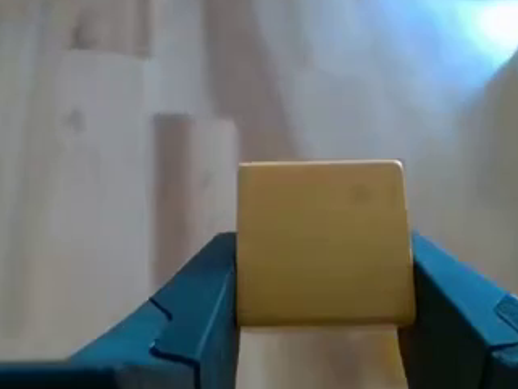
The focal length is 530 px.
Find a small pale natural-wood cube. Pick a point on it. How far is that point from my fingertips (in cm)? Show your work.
Where the fingertips would meet: pixel (312, 256), depth ~ 10.9 cm
Small pale natural-wood cube: pixel (325, 259), depth ~ 9.0 cm
Ahead = object depth - fingertip depth = 9.0 - 10.9 = -1.9 cm
Right of the fingertips ~ 0.0 cm
Down from the fingertips ~ -0.3 cm
Distance = sqrt(ahead**2 + right**2 + down**2) = sqrt((-1.9)**2 + 0.0**2 + (-0.3)**2) = 1.9 cm
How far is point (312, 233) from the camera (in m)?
0.092
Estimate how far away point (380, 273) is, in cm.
8.8
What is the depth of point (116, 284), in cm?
21.8
